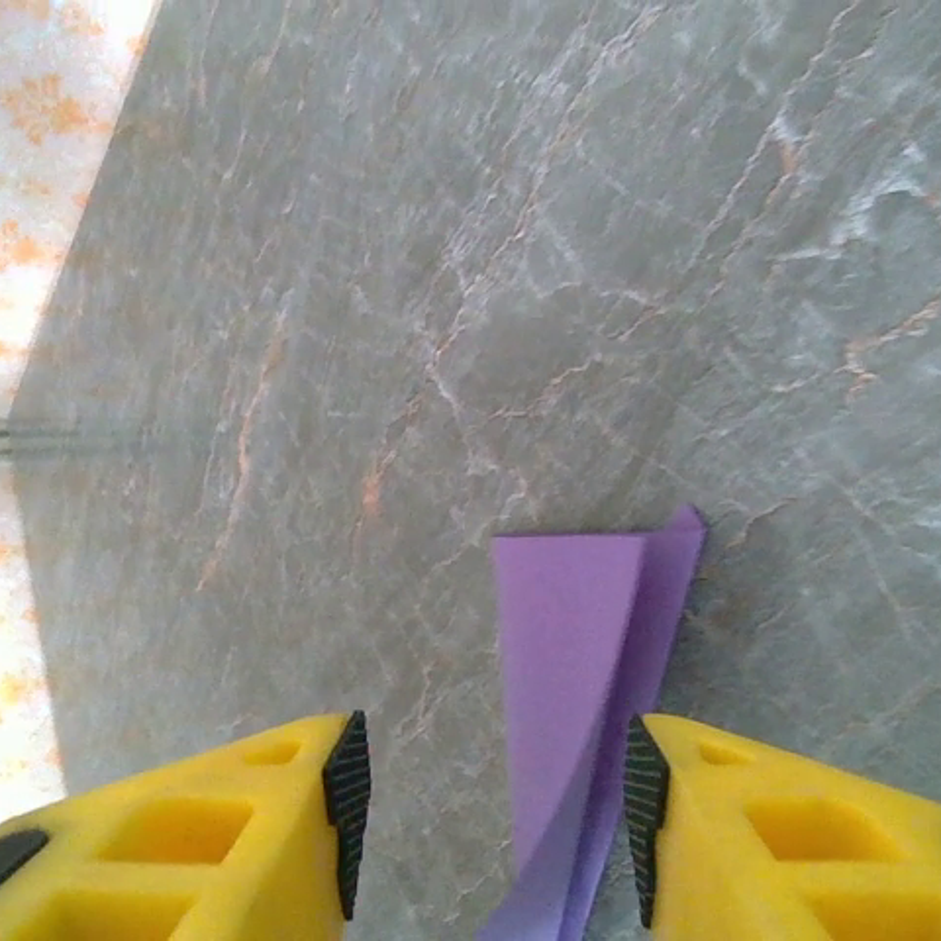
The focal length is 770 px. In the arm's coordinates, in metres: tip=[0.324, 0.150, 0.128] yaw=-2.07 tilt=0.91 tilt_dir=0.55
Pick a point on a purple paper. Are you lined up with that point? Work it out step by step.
Purple paper: pixel (591, 606)
Where the gripper would land if it went straight down: (879, 607)
Offset right in the image ≈ -0.078 m
Offset up in the image ≈ -0.013 m
Image right, in the arm's axes = (cos(yaw), sin(yaw)) = (cos(-2.07), sin(-2.07)) = (-0.479, -0.878)
Image up, in the arm's axes = (-sin(yaw), cos(yaw)) = (0.878, -0.479)
Move = offset right × image right + offset up × image up = -0.078 × (-0.479, -0.878) + (-0.013) × (0.878, -0.479) = (0.026, 0.075) m
New position = tip + move = (0.324, 0.150) + (0.026, 0.075) = (0.350, 0.225) m
Length of the move = √(0.026² + 0.075²) = 0.079 m
Lined up (within 0.02 m)? 0.079 ≥ 0.02, so no
